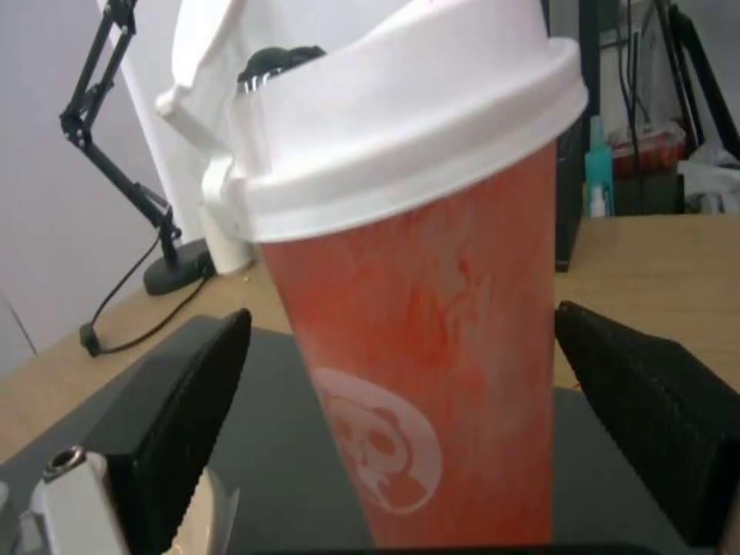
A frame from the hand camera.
Of the cup at (432, 347) and the spot at pixel (611, 220), which lies nearer to the camera?
Answer: The cup at (432, 347)
depth of the spot at pixel (332, 401)
Give it in m.
Answer: About 0.099 m
Estimate how far from the lens the spot at pixel (113, 236) is. Give it in m.
Answer: About 0.999 m
how far away is the spot at pixel (656, 187) from the camera in this shot
Give it in m.
Answer: About 0.795 m
Which is the closer of the two, the spot at pixel (592, 26) or the spot at pixel (650, 447)?
Answer: The spot at pixel (650, 447)
Quick one: depth of the spot at pixel (55, 169) (m)?
Answer: About 0.902 m
